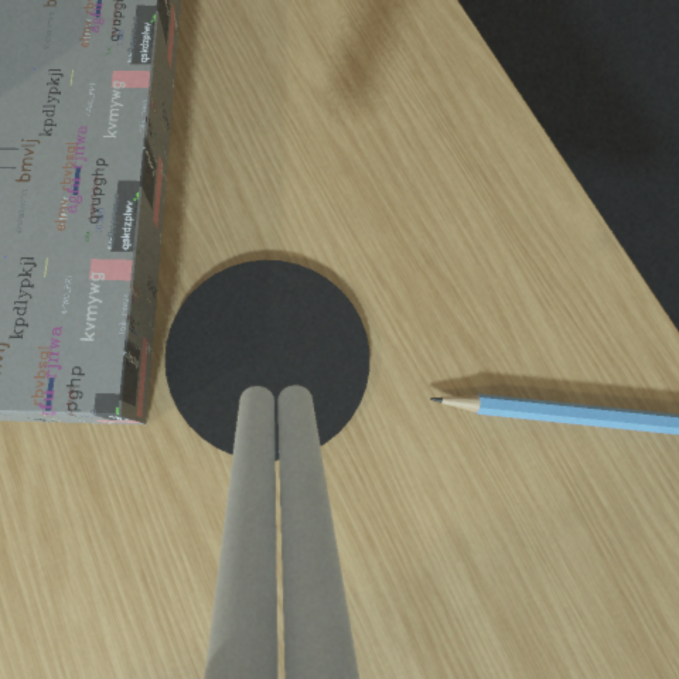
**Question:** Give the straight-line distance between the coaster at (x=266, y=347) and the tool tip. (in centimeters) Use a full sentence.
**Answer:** The coaster is located 9.7 centimetres from the end effector's fingertips.

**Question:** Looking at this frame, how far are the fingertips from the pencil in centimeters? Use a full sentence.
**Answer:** Measured at the fingertips, my distance to the pencil is 15.3 centimetres.

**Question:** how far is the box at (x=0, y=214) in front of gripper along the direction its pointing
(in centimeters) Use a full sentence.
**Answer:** The approach depth from the fingertips to the box at (x=0, y=214) is about 8.8 centimetres.

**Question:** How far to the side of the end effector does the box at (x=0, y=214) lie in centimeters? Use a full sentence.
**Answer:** I need to move sideways to line up with the box at (x=0, y=214), and the move is 10.3 centimetres to the left.

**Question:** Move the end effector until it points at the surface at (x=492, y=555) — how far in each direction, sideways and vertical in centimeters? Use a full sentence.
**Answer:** For the TCP to aim directly at the surface at (x=492, y=555), the required in-plane correction is 8.6 centimetres to the right and 9.0 centimetres down.

